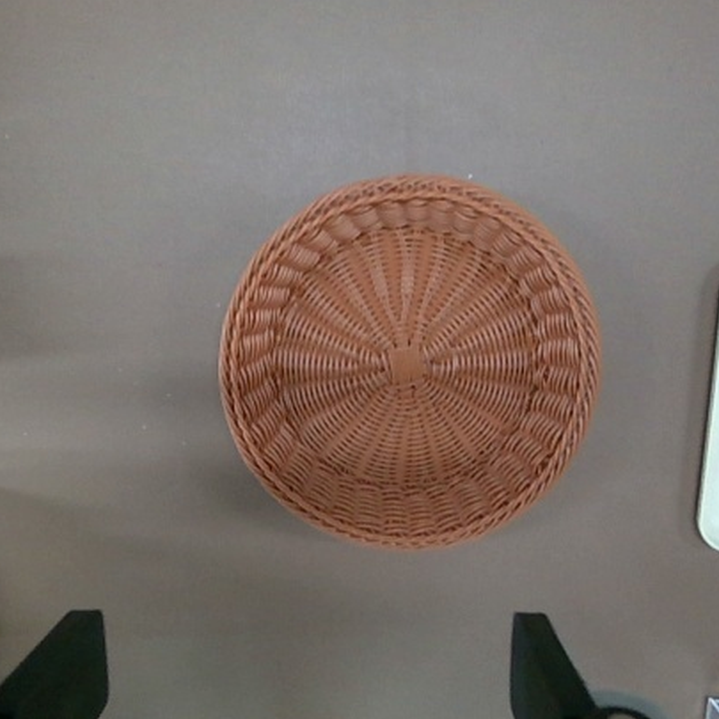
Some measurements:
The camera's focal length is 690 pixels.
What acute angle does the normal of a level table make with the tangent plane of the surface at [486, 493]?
roughly 37°
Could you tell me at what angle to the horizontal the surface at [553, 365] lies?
roughly 58°
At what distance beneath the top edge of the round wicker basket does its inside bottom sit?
roughly 48 mm
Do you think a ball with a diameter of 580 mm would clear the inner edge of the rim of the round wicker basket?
no
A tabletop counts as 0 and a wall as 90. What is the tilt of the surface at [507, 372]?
roughly 6°
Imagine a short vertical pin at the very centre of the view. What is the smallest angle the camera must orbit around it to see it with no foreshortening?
roughly 80°
